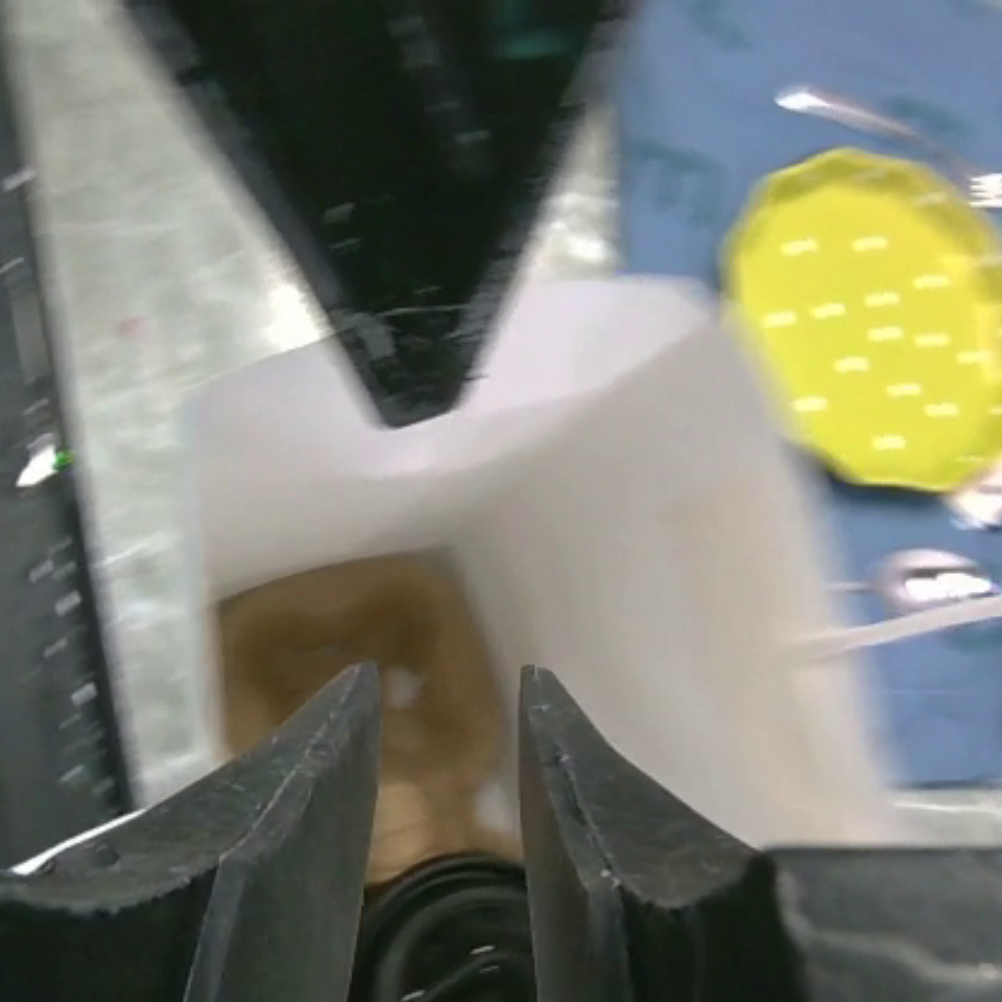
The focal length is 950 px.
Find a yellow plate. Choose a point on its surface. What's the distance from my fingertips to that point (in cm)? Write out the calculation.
Where the fingertips would meet: at (444, 691), depth ~ 14.9 cm
Yellow plate: at (885, 299), depth ~ 52.5 cm
Forward = object depth - fingertip depth = 52.5 - 14.9 = 37.6 cm
Right of the fingertips ~ 23.2 cm
Down from the fingertips ~ -17.1 cm
Distance = sqrt(forward**2 + right**2 + down**2) = sqrt(37.6**2 + 23.2**2 + (-17.1)**2) = 47.4 cm
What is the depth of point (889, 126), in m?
0.557
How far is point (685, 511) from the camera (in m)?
0.214
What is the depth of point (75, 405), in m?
0.408
